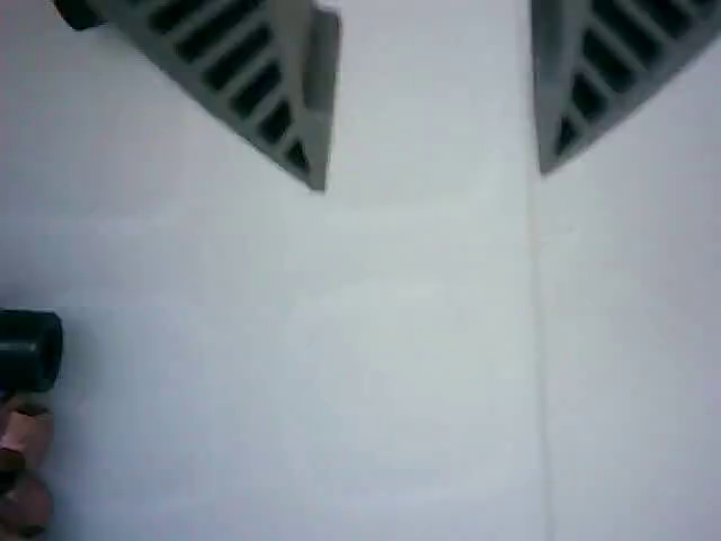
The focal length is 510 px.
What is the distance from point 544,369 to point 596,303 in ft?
0.118

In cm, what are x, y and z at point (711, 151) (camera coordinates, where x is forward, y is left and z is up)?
(22.7, -16.1, 5.0)

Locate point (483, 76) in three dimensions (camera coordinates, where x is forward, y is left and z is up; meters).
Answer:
(0.228, -0.060, 0.083)

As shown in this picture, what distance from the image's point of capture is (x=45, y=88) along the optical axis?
23.0cm

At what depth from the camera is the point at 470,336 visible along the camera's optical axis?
8.55 inches

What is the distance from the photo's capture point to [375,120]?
8.92 inches

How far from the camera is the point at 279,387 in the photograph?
21.6 cm

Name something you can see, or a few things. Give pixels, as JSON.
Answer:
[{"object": "sleeve", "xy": [28, 348]}]

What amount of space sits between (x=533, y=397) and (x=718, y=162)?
0.133m

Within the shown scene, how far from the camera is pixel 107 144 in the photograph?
0.744 ft

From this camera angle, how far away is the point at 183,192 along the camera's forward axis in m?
0.224

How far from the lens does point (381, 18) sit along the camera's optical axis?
0.232 m

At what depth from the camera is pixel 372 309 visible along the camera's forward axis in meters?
0.218

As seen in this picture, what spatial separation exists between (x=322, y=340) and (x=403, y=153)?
8.9 centimetres

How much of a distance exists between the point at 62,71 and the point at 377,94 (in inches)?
5.57
